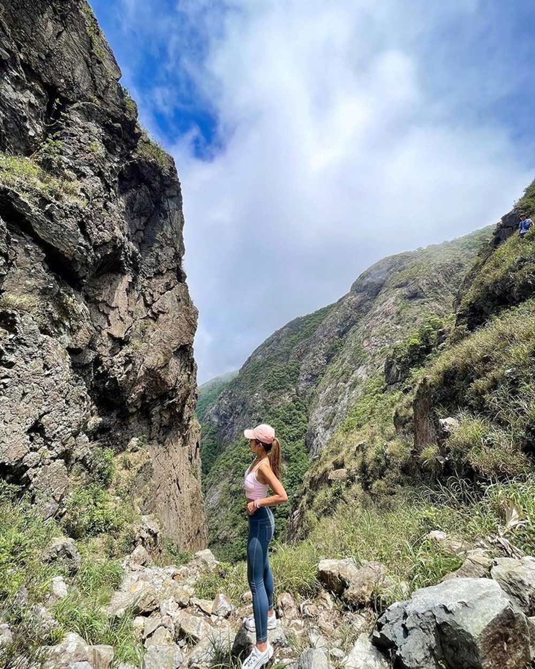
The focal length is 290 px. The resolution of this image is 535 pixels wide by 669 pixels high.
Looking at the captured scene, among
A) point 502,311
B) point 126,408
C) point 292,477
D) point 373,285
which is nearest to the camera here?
point 502,311

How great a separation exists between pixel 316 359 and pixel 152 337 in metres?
50.1

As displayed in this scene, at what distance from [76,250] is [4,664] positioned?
8706 millimetres

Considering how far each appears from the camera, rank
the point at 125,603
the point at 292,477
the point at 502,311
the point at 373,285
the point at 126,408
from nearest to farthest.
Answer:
the point at 125,603
the point at 502,311
the point at 126,408
the point at 292,477
the point at 373,285

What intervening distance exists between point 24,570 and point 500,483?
6.32 m

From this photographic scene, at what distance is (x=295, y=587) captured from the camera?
3855 mm

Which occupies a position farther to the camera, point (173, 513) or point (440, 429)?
point (173, 513)

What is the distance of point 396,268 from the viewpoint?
222 ft

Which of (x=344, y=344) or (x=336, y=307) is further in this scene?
(x=336, y=307)

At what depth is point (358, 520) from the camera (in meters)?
5.57

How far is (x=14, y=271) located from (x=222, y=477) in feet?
143

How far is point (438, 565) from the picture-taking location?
2.98 m

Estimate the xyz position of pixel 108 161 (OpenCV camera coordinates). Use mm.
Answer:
(-6303, -6864, 11477)

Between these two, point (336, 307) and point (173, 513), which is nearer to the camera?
point (173, 513)

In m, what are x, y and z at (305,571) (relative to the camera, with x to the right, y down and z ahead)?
(0.53, 3.28, 4.00)

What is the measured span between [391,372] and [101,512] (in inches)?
785

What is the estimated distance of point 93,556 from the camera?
234 inches

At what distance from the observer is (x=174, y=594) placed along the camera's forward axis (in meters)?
4.42

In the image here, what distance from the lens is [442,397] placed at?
669cm

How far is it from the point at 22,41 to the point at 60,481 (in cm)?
1330

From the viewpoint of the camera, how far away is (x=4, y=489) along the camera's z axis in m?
5.39

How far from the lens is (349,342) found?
49750mm

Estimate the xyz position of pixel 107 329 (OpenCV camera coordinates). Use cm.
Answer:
(-589, -18, 1069)
